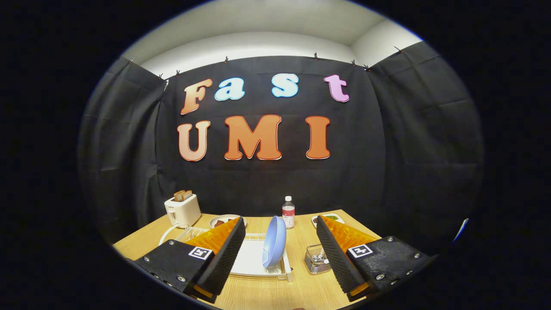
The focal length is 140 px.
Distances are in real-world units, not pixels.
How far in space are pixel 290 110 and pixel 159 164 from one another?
3.506ft

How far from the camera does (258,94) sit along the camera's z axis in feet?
2.72

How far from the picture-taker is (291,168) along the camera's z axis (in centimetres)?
83.2

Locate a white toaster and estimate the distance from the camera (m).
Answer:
[183, 209], 0.509 m

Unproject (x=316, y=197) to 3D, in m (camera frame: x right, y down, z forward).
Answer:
(0.234, 0.265, 0.833)

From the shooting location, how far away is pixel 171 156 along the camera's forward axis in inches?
32.67

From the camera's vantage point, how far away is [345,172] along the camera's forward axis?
83.3cm

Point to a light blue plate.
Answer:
(274, 242)

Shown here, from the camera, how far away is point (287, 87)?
0.83 metres

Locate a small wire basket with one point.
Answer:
(317, 259)

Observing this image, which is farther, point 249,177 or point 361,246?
point 249,177

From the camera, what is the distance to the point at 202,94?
2.691 ft

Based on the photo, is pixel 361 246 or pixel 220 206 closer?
pixel 361 246

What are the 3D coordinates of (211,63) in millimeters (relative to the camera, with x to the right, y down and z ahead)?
(-589, -967, 817)

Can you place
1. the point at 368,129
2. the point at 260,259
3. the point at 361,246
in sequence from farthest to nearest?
1. the point at 368,129
2. the point at 260,259
3. the point at 361,246

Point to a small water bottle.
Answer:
(288, 212)

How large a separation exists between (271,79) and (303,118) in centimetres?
40.8

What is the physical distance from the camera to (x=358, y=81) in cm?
79.9

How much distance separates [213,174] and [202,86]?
77.5cm

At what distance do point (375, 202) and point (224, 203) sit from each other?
1.03m

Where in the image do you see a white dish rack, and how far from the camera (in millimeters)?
(252, 262), 349 millimeters

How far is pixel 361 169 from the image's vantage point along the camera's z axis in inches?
31.87
